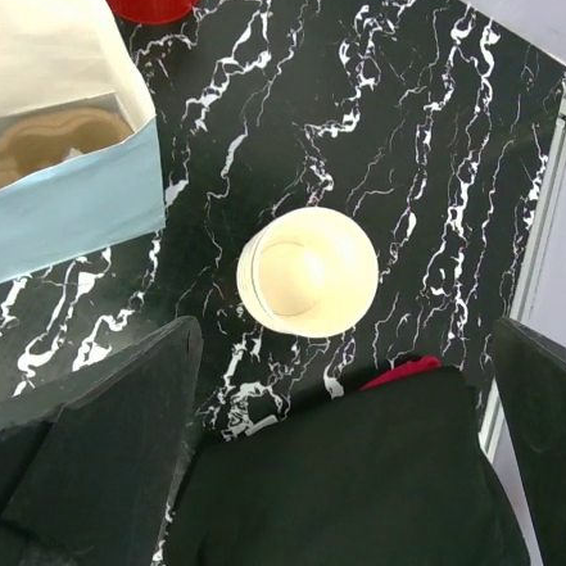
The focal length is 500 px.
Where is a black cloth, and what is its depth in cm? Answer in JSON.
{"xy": [377, 476], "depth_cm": 44.2}
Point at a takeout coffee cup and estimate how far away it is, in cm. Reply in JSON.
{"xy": [307, 270], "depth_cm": 42.5}
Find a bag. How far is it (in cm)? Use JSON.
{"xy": [30, 51], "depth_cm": 32.6}
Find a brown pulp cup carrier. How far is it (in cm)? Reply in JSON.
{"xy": [39, 141], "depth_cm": 39.6}
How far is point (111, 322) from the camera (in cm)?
43.3
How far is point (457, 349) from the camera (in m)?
0.548
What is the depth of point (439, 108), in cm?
57.0
